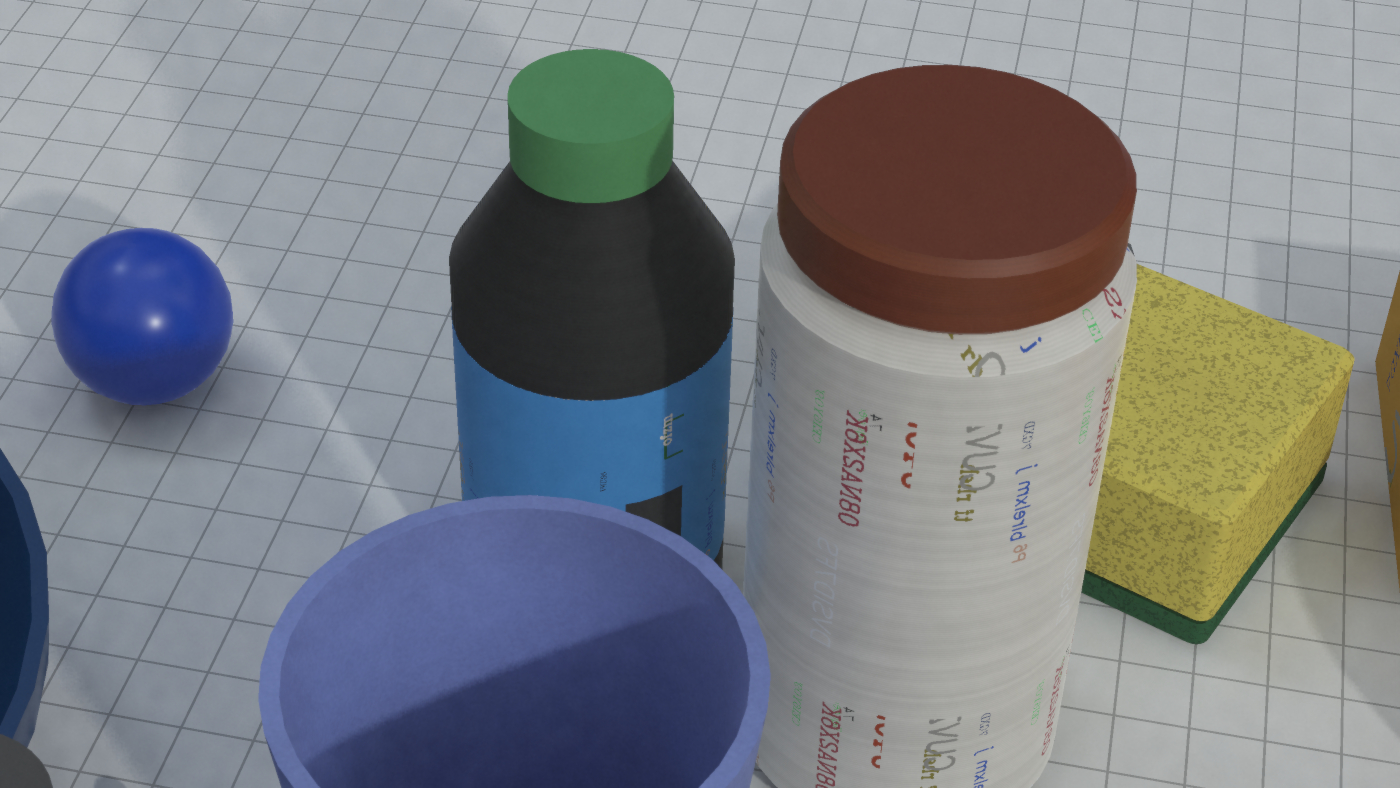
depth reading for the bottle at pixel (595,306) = 17.5in
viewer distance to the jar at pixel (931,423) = 15.5in
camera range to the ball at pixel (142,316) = 20.9in
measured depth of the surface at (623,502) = 18.5in
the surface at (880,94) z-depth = 16.2in
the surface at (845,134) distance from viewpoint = 15.8in
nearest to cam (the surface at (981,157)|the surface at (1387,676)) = the surface at (981,157)
